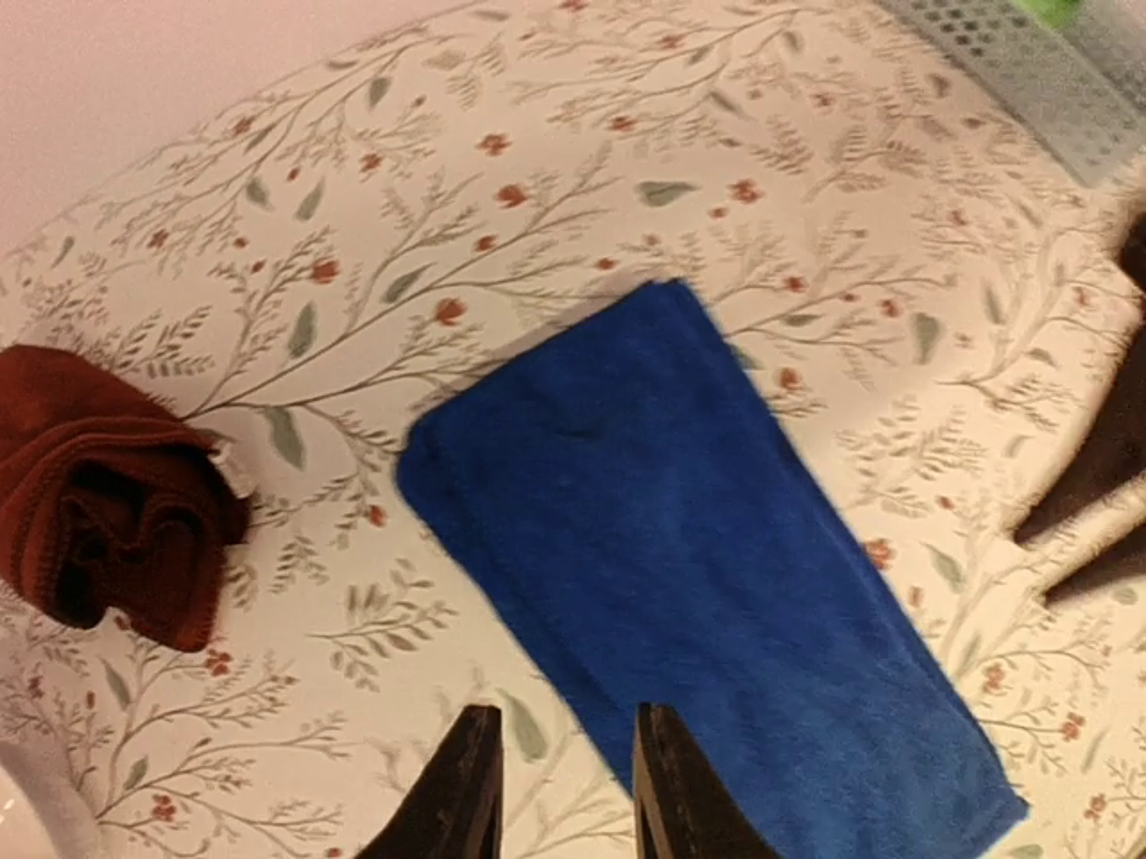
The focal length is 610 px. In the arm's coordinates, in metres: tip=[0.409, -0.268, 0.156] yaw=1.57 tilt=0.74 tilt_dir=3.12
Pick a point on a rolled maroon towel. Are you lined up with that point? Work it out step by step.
Rolled maroon towel: at (108, 521)
Where the gripper would land if lowered straight down: (564, 653)
Gap right in the picture ≈ -0.194 m
Gap up in the picture ≈ 0.043 m
Picture right, in the arm's axes = (cos(yaw), sin(yaw)) = (cos(1.57), sin(1.57)) = (0.001, 1.000)
Picture up, in the arm's axes = (-sin(yaw), cos(yaw)) = (-1.000, 0.001)
Move = gap right · picture right + gap up · picture up = -0.194 · (0.001, 1.000) + 0.043 · (-1.000, 0.001) = (-0.043, -0.194) m
New position = tip + move = (0.409, -0.268) + (-0.043, -0.194) = (0.366, -0.462) m
Distance to move = √((-0.043)² + (-0.194)²) = 0.199 m
Lined up (within 0.02 m)? 0.199 ≥ 0.02, so no
